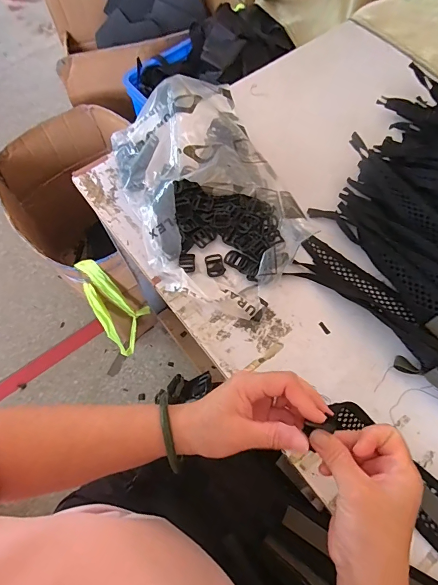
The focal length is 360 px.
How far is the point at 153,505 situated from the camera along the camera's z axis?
1.447 feet

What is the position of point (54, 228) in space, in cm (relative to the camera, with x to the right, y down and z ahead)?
(-58.0, -22.4, 126.6)

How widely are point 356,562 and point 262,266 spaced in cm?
33.2

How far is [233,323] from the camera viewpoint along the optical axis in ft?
1.67

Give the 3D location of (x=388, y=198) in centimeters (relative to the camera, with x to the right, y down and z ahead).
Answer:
(24.5, -13.6, 51.9)

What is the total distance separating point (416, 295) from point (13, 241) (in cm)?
146.7

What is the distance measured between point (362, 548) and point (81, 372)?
3.683 ft

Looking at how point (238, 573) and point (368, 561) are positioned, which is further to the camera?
point (238, 573)

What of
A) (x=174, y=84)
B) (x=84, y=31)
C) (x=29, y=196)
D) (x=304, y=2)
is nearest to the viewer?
(x=174, y=84)

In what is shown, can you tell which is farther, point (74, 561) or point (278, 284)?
point (278, 284)

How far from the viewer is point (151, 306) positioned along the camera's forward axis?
110.3 cm

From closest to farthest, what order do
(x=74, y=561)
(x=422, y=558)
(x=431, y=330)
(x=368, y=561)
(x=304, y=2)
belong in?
1. (x=74, y=561)
2. (x=368, y=561)
3. (x=422, y=558)
4. (x=431, y=330)
5. (x=304, y=2)

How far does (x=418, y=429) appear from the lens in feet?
1.44

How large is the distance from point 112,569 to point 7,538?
0.08 m

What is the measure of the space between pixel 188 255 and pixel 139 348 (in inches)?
30.82

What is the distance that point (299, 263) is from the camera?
533mm

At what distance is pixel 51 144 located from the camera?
1064 millimetres

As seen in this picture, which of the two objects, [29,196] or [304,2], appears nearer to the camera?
[304,2]

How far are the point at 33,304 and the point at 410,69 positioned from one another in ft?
4.33

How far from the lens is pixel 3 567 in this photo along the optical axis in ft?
0.65

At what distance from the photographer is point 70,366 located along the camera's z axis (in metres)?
1.23

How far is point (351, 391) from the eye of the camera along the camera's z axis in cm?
46.6

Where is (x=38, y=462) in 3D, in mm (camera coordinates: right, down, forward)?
(-154, 145, 306)
